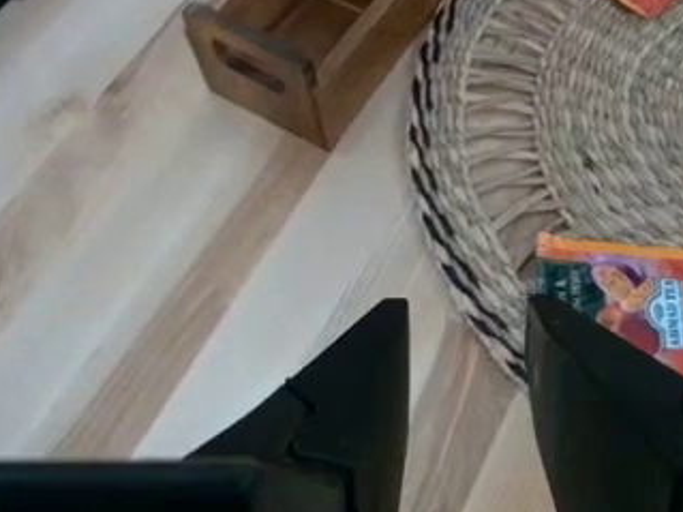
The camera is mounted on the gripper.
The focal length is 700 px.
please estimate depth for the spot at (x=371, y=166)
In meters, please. Estimated at 0.344 meters.
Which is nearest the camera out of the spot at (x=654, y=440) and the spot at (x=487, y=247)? Closer: the spot at (x=654, y=440)
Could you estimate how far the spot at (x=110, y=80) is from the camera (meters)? Somewhere near 0.381 meters.
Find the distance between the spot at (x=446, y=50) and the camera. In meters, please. 0.364 meters, roughly.
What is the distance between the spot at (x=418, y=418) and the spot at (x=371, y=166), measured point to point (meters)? 0.125 meters or so.
